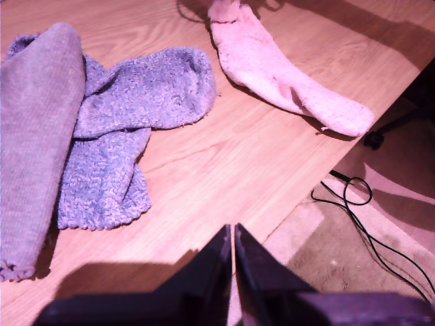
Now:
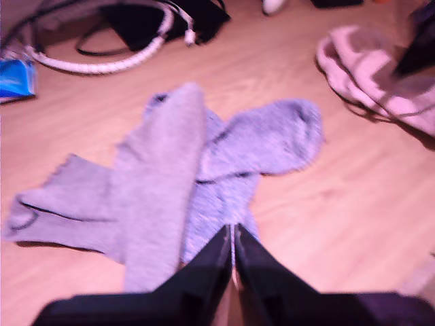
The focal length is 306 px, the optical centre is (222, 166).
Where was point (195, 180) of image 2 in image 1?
[72, 137]
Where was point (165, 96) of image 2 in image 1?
[33, 39]
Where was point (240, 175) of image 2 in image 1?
[126, 130]
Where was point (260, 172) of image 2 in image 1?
[149, 127]
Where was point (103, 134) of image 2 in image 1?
out of view
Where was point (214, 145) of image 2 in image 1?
[96, 98]
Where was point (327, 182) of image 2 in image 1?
[219, 134]
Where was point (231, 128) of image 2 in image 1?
[115, 78]
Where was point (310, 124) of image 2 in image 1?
[202, 76]
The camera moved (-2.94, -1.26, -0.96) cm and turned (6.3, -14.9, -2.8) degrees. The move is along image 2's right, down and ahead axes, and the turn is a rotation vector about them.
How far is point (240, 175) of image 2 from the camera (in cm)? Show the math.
Same point in image 1: (126, 130)
Lens distortion: small
With the camera's turn undone = (126, 130) rotated by (-6.3, 14.9, 2.8) degrees = (210, 162)
Shift in x = 210 - 240 = -30 px
Pixels from centre = 210 - 222 = -12 px
Depth = (focal length × move right - pixels from centre × move ahead) / shift = (306 × (-2.94) - (-12) × (-0.96)) / (-30) = (-899.64 - 11.52) / (-30) = -911.16 / (-30) = 30.4 cm
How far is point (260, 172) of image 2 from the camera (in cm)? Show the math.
Same point in image 1: (149, 127)
Lens distortion: small
With the camera's turn undone = (149, 127) rotated by (-6.3, 14.9, 2.8) degrees = (231, 160)
Shift in x = 231 - 260 = -29 px
Pixels from centre = 231 - 222 = 9 px
Depth = (focal length × move right - pixels from centre × move ahead) / shift = (306 × (-2.94) - 9 × (-0.96)) / (-29) = (-899.64 - (-8.64)) / (-29) = -891 / (-29) = 30.7 cm
